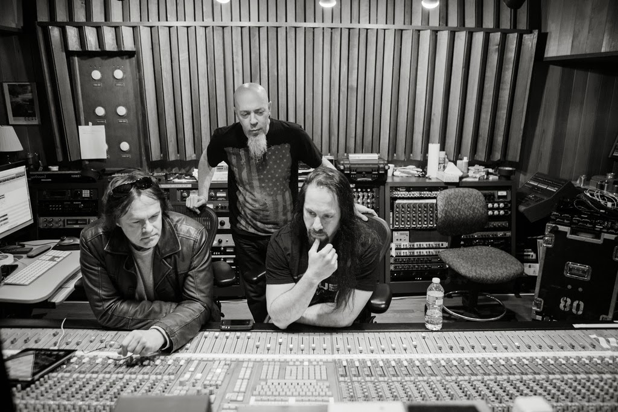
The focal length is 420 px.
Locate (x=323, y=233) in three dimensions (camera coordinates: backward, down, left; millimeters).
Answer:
(-1857, 120, -63)

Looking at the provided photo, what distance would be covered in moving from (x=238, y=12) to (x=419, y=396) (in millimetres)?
3797

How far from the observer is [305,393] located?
126cm

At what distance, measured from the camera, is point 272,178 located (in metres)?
2.83

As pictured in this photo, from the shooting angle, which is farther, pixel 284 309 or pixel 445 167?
pixel 445 167

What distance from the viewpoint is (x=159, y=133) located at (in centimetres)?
419

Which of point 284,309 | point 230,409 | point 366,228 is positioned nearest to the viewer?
point 230,409

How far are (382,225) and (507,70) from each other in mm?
2859

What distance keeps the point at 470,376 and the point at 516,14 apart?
404 centimetres

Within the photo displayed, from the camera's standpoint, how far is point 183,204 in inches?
102

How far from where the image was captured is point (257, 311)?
103 inches

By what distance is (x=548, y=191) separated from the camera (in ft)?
12.1

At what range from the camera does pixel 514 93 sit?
13.8 ft

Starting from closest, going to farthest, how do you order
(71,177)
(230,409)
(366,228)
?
(230,409) < (366,228) < (71,177)

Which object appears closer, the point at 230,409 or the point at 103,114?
the point at 230,409

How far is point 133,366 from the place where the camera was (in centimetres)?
141

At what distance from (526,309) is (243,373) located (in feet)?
11.0

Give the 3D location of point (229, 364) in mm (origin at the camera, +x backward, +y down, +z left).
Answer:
(-1408, 533, 268)

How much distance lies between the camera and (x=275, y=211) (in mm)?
2838

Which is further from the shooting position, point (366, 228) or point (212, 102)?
point (212, 102)

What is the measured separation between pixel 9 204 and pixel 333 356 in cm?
252

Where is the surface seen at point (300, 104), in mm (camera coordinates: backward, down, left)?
(-4207, -1017, 88)

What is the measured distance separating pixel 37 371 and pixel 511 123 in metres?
4.40
